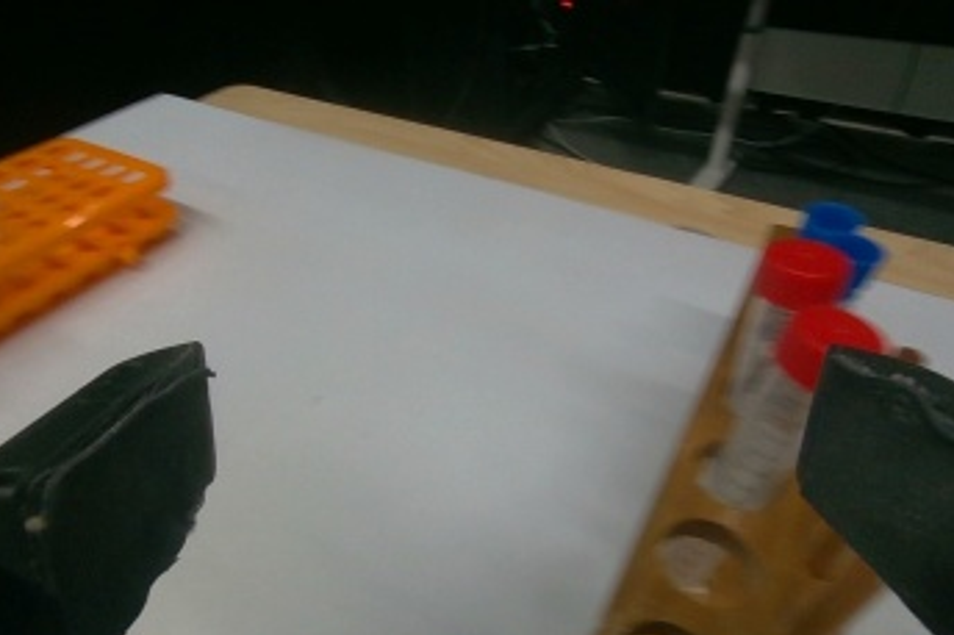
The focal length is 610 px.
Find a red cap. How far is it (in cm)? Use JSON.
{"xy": [822, 325], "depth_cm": 13.3}
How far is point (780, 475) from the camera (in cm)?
15.3
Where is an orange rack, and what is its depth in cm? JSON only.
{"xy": [56, 214], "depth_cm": 36.2}
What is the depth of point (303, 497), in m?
0.262
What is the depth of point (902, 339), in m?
0.314
